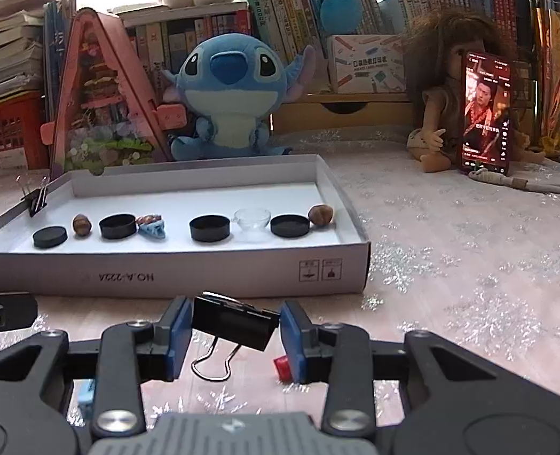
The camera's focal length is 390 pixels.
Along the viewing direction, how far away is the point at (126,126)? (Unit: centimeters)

The depth is 49.8 centimeters.

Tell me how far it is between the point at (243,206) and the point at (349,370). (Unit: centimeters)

Looks like 32.2 centimeters.

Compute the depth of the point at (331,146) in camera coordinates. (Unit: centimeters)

Close to 58.1 centimeters.

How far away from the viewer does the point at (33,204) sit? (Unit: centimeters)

It's roughly 34.4 centimeters from the lens.

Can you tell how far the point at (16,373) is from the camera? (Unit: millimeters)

That's 68 millimeters.

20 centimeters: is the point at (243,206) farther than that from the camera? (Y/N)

Y

